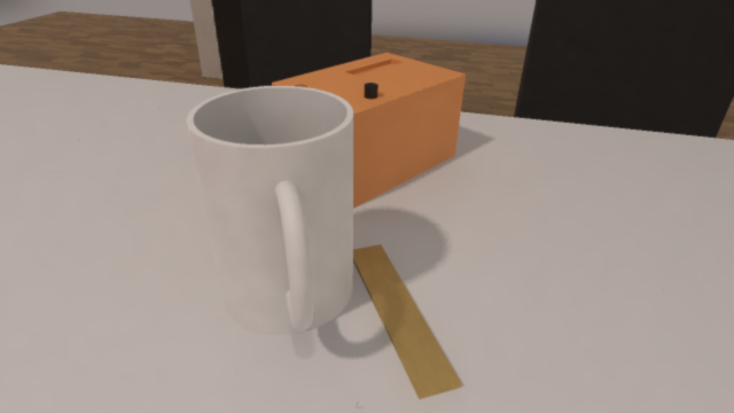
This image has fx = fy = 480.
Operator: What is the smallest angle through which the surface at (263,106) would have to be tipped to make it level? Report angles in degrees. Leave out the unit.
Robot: 90
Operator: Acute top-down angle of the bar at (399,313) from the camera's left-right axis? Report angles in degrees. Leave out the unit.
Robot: 72
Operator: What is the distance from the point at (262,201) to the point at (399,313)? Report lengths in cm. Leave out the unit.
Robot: 10.7
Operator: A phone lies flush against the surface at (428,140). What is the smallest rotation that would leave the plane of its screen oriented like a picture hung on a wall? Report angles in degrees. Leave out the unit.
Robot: 0
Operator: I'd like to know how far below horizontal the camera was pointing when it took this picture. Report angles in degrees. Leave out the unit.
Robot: 32
